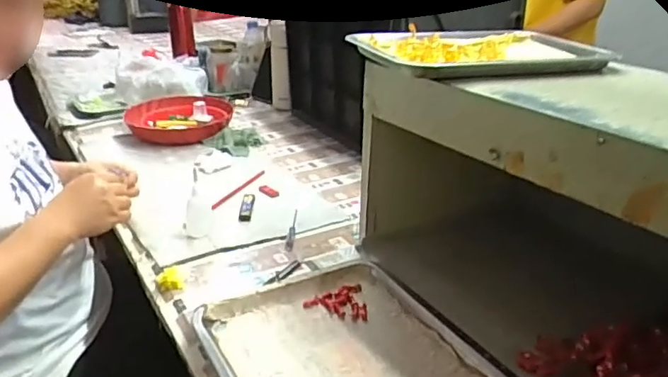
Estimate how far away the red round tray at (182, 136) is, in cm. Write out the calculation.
Edges: (123, 119), (231, 119)
True size: about 25.9 cm
Apparent size = 231 - 123 = 108 px
Focal length: about 550 px
Depth = focal length * true size / apparent size = 550 * 25.9 / 108 = 131.9 cm
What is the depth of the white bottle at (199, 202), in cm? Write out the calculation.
Edges: (196, 167), (189, 237)
True size: about 10.9 cm
Apparent size = sqrt((196 - 189)^2 + (237 - 167)^2) = 70 px
Depth = focal length * true size / apparent size = 550 * 10.9 / 70 = 85.6 cm
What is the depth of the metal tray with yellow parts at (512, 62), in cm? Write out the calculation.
Edges: (365, 57), (612, 52)
True size: about 33.3 cm
Apparent size = sqrt((612 - 365)^2 + (57 - 52)^2) = 247 px
Depth = focal length * true size / apparent size = 550 * 33.3 / 247 = 74.1 cm
